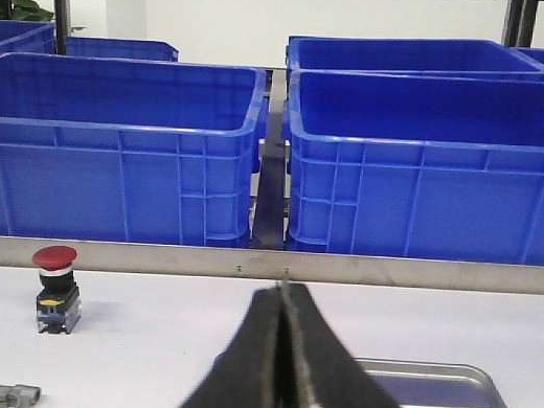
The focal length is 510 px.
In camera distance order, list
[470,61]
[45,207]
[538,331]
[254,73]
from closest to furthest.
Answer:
[538,331]
[45,207]
[254,73]
[470,61]

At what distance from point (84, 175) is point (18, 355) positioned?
0.201 meters

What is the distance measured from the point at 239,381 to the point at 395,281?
0.554 m

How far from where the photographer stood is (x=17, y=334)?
489mm

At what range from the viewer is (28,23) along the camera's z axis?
3.607 feet

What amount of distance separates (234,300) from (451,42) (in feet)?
2.572

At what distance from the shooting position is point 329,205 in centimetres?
58.1

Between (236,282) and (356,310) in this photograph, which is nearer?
(356,310)

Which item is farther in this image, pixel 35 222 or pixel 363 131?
pixel 363 131

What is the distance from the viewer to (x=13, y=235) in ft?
2.020

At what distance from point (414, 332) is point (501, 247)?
0.161 meters

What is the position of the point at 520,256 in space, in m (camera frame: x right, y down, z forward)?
(0.285, 0.060, 0.599)

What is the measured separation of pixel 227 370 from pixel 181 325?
1.475 ft

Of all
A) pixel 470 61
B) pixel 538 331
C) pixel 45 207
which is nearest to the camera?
pixel 538 331

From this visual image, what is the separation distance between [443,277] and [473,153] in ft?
0.500

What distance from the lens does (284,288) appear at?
111mm

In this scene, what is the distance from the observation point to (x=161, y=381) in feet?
1.429

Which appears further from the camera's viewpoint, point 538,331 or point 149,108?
point 149,108

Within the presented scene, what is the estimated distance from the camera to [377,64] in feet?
3.568

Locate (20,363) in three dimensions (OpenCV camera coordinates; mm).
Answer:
(-214, 135, 448)

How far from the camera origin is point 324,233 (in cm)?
59.9

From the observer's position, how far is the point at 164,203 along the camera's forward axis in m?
0.588

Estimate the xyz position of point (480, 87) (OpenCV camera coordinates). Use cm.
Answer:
(32.7, -18.3, 80.6)
